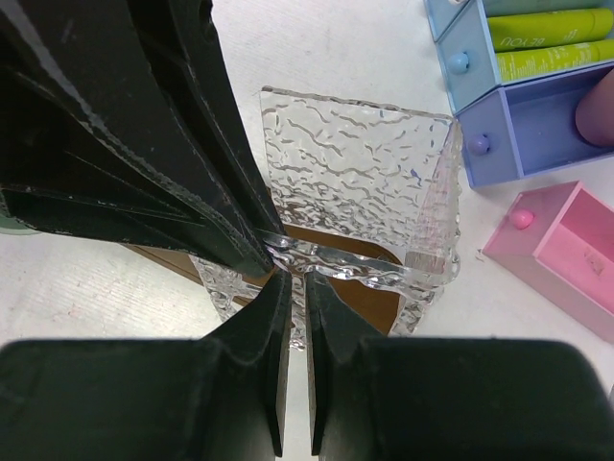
What's the depth to the surface at [496, 72]? Answer in inches.
11.6 in

closer one? the surface at [603, 215] / the surface at [125, 36]
the surface at [125, 36]

Does the surface at [27, 400] or the surface at [344, 289] sit farther from the camera?
the surface at [344, 289]

